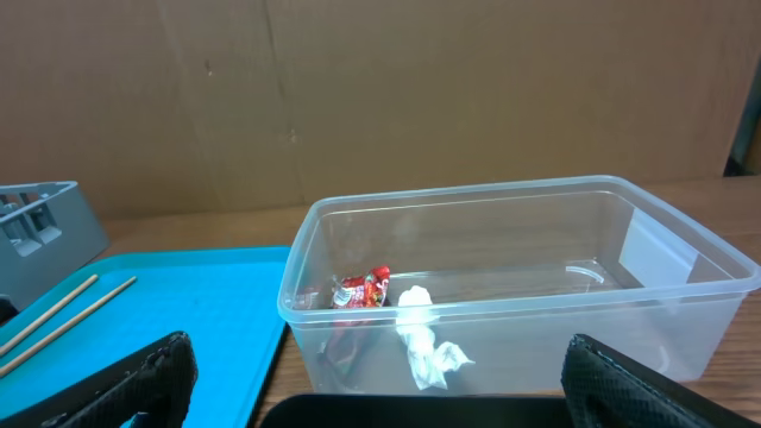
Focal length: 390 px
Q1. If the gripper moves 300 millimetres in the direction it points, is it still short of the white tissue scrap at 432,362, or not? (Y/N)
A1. N

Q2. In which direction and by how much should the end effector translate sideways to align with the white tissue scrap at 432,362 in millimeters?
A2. 39 millimetres right

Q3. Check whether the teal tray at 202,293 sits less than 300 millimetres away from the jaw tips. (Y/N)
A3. N

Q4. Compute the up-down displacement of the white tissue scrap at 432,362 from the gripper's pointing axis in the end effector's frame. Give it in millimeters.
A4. 144 millimetres down

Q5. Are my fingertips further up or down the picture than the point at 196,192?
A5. down

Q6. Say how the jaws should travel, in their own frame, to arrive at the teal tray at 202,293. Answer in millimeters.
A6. 204 millimetres left; 199 millimetres down; 293 millimetres forward

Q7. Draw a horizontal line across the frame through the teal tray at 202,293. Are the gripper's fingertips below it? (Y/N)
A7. Y

